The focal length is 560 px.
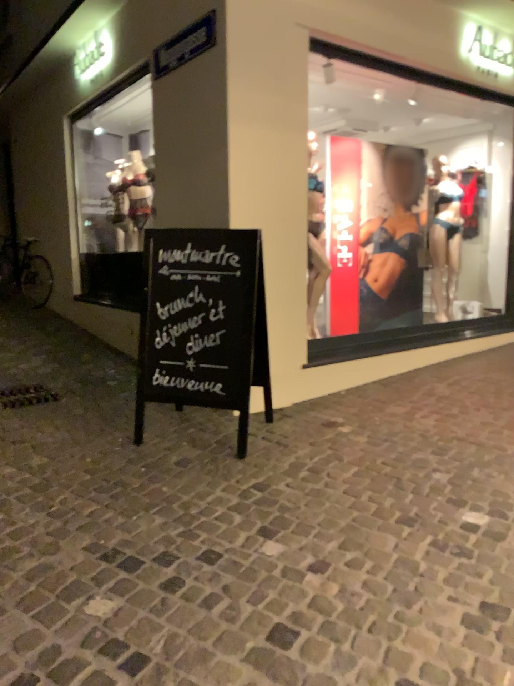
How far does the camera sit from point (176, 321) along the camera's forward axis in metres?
3.18

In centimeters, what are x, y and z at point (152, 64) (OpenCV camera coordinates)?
(-76, -200, 413)

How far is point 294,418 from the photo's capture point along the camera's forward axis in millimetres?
3723

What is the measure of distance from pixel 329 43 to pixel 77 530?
347cm

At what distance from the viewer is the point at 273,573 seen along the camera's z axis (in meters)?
2.04

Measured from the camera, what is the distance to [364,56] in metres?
4.09

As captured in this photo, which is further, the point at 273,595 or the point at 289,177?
the point at 289,177

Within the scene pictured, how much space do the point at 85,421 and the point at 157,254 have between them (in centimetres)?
121

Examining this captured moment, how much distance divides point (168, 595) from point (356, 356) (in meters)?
2.85

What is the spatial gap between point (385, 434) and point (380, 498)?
0.85 metres

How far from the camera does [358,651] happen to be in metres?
1.69

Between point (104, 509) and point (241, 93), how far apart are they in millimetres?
2542

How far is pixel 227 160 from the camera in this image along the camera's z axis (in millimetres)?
3463

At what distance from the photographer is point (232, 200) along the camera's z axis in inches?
138

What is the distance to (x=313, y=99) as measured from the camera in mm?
4930

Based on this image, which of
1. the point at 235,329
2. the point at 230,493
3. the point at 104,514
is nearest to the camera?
the point at 104,514

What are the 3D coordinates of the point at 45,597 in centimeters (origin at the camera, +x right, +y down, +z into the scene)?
(-73, 91, 194)

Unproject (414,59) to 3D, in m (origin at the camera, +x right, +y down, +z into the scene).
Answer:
(1.25, -2.17, 4.39)

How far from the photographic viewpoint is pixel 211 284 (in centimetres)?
309

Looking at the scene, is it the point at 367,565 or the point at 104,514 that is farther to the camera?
the point at 104,514

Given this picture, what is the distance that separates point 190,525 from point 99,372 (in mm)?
2527

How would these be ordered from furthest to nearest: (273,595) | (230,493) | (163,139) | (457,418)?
(163,139), (457,418), (230,493), (273,595)

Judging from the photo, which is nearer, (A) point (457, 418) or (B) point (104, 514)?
(B) point (104, 514)
